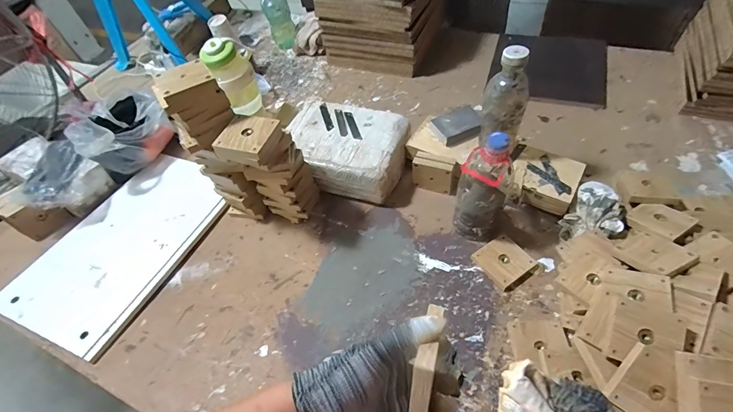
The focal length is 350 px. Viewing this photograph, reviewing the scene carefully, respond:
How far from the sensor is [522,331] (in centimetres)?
55.8

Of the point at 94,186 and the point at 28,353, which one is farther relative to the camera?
the point at 28,353

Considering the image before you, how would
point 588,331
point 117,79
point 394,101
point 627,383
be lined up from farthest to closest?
point 117,79 > point 394,101 > point 588,331 > point 627,383

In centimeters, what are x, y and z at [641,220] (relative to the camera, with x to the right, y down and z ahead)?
(49.7, 2.6, 62.7)

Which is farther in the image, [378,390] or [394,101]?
[394,101]

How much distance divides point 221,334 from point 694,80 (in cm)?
112.2

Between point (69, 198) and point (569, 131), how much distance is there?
3.736 ft

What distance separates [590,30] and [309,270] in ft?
6.127

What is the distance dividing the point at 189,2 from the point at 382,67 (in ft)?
2.444

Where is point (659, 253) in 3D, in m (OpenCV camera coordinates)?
(0.475, 0.078, 0.563)

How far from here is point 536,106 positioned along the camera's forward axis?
0.899m

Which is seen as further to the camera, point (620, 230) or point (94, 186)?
point (94, 186)

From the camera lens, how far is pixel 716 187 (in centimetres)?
69.9

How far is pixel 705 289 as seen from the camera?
1.651 ft

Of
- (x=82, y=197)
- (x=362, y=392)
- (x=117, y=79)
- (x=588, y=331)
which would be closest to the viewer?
(x=362, y=392)

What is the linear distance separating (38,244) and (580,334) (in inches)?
42.85

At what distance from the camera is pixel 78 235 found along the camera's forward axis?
0.753 meters

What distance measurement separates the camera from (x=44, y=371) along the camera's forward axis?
1.463 m

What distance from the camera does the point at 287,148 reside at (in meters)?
0.625

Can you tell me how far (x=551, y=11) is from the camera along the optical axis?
171.4 cm

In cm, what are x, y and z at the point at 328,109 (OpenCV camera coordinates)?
(-8.9, -22.5, 81.4)

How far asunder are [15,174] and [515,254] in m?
1.096

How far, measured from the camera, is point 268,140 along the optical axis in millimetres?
557
